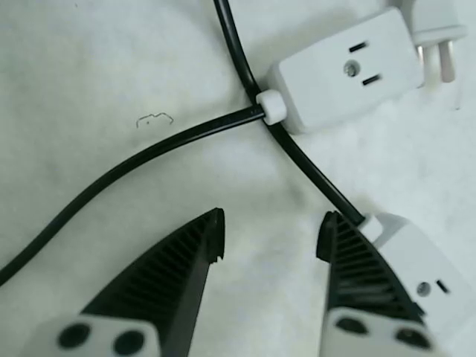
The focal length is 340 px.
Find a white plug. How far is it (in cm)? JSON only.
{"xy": [443, 297], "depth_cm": 12.6}
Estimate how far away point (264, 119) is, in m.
0.125
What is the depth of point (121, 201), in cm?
13.3
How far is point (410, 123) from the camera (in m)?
0.142
